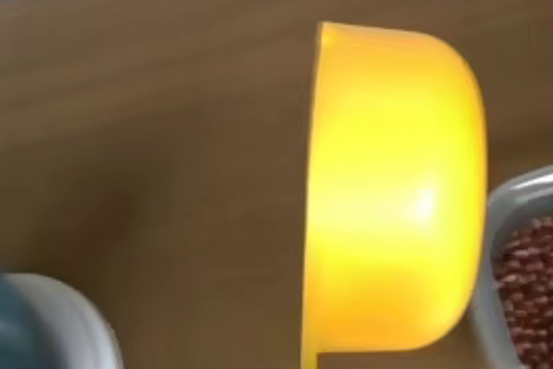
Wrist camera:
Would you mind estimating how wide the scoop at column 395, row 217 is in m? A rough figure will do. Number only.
0.03
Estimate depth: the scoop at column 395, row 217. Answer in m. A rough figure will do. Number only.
0.10
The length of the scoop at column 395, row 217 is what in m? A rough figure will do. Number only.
0.05
